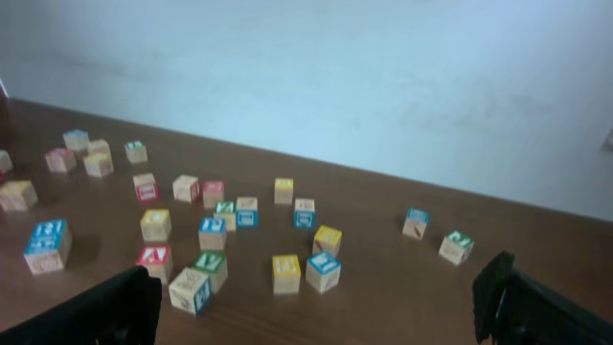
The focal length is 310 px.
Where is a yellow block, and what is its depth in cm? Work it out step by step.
Position in the image: (285, 264)
Edges: (273, 265), (299, 265)
Span in the image = 299 - 273 = 26 px
Physical span ≈ 3.1 cm
Depth = focal length * physical span / span in the image = 310 * 3.1 / 26 = 37.0 cm
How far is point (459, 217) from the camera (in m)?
0.548
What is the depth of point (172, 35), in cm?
66.5
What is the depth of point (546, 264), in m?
0.456
